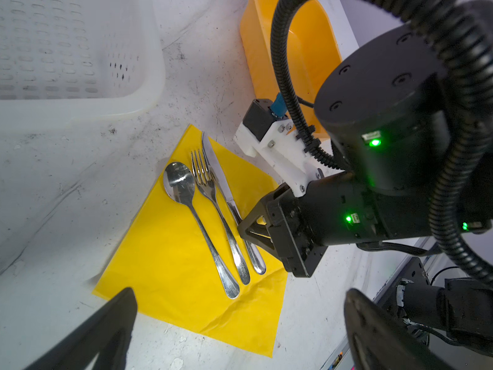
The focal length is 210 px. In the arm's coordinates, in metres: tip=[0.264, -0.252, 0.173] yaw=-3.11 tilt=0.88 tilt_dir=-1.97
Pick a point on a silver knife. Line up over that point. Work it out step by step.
Silver knife: pixel (255, 256)
Spot straight below the gripper: (177, 275)
Gap right in the image ≈ 0.097 m
Gap up in the image ≈ 0.017 m
Image right, in the arm's axes = (cos(yaw), sin(yaw)) = (cos(-3.11), sin(-3.11)) = (-1.000, -0.032)
Image up, in the arm's axes = (-sin(yaw), cos(yaw)) = (0.032, -1.000)
Move = gap right × image right + gap up × image up = 0.097 × (-1.000, -0.032) + 0.017 × (0.032, -1.000) = (-0.096, -0.020) m
Goal = tip + move = (0.264, -0.252) + (-0.096, -0.020) = (0.168, -0.272) m
Length of the move = √((-0.096)² + (-0.020)²) = 0.098 m
Already lined up (within 0.02 m)? 0.098 ≥ 0.02, so no
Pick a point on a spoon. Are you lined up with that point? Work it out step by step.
Spoon: pixel (179, 180)
Spot straight below the gripper: (177, 275)
Gap right in the image ≈ -0.008 m
Gap up in the image ≈ 0.093 m
Image right, in the arm's axes = (cos(yaw), sin(yaw)) = (cos(-3.11), sin(-3.11)) = (-1.000, -0.032)
Image up, in the arm's axes = (-sin(yaw), cos(yaw)) = (0.032, -1.000)
Move = gap right × image right + gap up × image up = -0.008 × (-1.000, -0.032) + 0.093 × (0.032, -1.000) = (0.011, -0.093) m
Goal = tip + move = (0.264, -0.252) + (0.011, -0.093) = (0.275, -0.345) m
Length of the move = √(0.011² + (-0.093)²) = 0.094 m
Lined up (within 0.02 m)? 0.094 ≥ 0.02, so no
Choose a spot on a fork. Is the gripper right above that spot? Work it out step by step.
Fork: pixel (203, 178)
Spot straight below the gripper: (177, 275)
Gap right in the image ≈ 0.023 m
Gap up in the image ≈ 0.104 m
Image right, in the arm's axes = (cos(yaw), sin(yaw)) = (cos(-3.11), sin(-3.11)) = (-1.000, -0.032)
Image up, in the arm's axes = (-sin(yaw), cos(yaw)) = (0.032, -1.000)
Move = gap right × image right + gap up × image up = 0.023 × (-1.000, -0.032) + 0.104 × (0.032, -1.000) = (-0.020, -0.105) m
Goal = tip + move = (0.264, -0.252) + (-0.020, -0.105) = (0.244, -0.357) m
Length of the move = √((-0.020)² + (-0.105)²) = 0.107 m
Lined up (within 0.02 m)? 0.107 ≥ 0.02, so no
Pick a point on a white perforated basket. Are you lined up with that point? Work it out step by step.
White perforated basket: pixel (54, 63)
Spot straight below the gripper: (177, 275)
Gap right in the image ≈ -0.138 m
Gap up in the image ≈ 0.190 m
Image right, in the arm's axes = (cos(yaw), sin(yaw)) = (cos(-3.11), sin(-3.11)) = (-1.000, -0.032)
Image up, in the arm's axes = (-sin(yaw), cos(yaw)) = (0.032, -1.000)
Move = gap right × image right + gap up × image up = -0.138 × (-1.000, -0.032) + 0.190 × (0.032, -1.000) = (0.144, -0.186) m
Goal = tip + move = (0.264, -0.252) + (0.144, -0.186) = (0.408, -0.438) m
Length of the move = √(0.144² + (-0.186)²) = 0.235 m
Lined up (within 0.02 m)? 0.235 ≥ 0.02, so no
